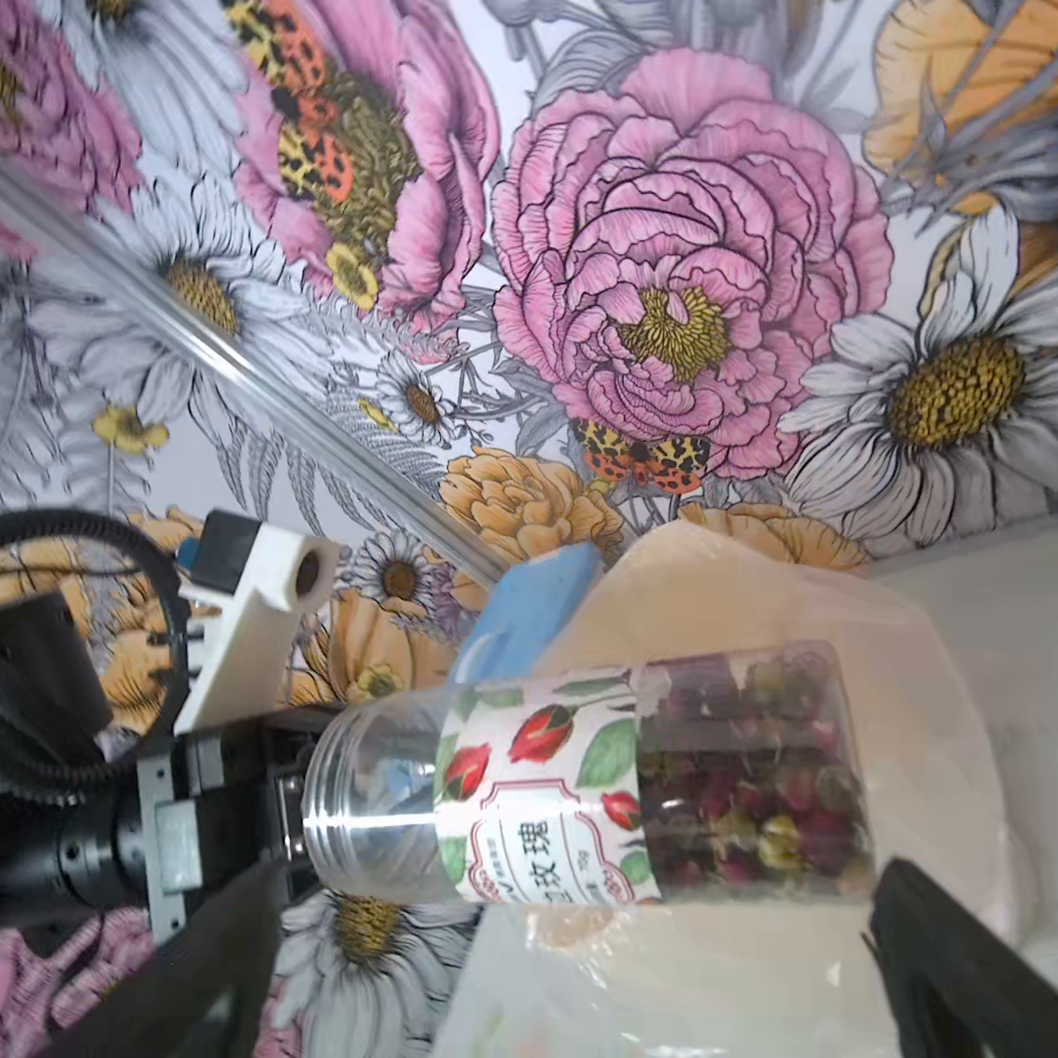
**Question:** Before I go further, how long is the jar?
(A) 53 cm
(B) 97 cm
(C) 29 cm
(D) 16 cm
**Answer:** (D)

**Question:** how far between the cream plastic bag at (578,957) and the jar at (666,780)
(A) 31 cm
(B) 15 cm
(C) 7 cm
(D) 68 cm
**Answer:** (B)

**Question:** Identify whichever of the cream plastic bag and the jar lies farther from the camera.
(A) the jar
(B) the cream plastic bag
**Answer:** (B)

